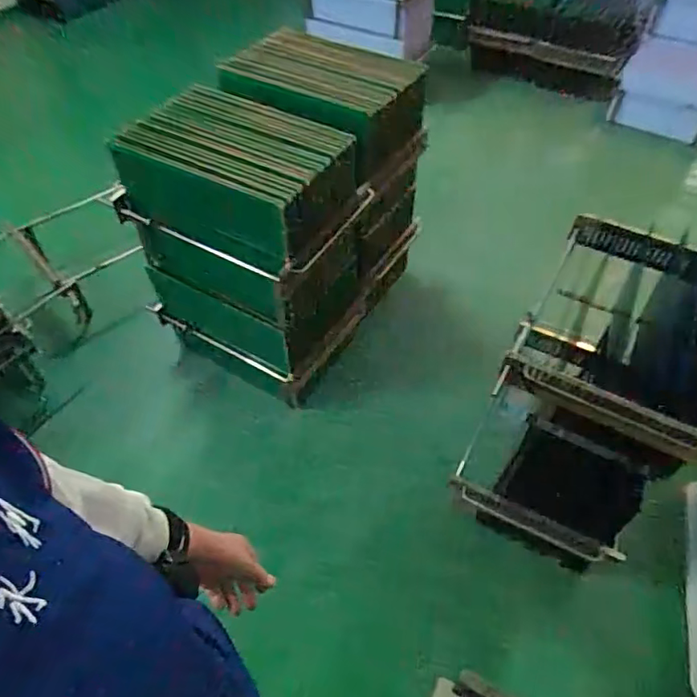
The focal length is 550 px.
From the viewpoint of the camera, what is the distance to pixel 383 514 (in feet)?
5.843

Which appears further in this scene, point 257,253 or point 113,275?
point 113,275

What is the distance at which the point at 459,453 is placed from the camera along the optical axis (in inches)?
69.50

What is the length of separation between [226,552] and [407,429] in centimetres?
118.9

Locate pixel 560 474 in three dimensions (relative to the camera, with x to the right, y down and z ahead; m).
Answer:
(0.524, 0.311, 1.357)

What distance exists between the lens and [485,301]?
2.277 m

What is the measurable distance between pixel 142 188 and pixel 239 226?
0.275 meters

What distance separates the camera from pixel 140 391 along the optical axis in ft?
6.532

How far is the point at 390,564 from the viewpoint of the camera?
5.601 feet

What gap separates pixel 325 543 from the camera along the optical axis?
1755mm

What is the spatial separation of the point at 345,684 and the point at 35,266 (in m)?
1.783

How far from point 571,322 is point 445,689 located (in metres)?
1.124

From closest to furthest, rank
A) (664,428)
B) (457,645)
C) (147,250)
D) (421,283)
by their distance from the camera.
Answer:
(664,428)
(457,645)
(147,250)
(421,283)

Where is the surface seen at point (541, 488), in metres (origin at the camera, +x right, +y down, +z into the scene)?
(0.490, 0.355, 1.391)

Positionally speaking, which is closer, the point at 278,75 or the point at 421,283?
the point at 278,75

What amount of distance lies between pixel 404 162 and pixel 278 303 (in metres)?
0.581

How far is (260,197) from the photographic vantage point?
1259 mm

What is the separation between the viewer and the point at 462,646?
4.911 feet

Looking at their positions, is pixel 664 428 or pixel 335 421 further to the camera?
pixel 335 421

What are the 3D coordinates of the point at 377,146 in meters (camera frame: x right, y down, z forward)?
(0.088, -0.620, 1.685)

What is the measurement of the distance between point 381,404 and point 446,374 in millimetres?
247

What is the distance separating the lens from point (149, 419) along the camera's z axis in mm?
2006

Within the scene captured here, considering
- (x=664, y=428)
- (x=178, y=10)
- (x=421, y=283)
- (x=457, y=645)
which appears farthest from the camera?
(x=421, y=283)
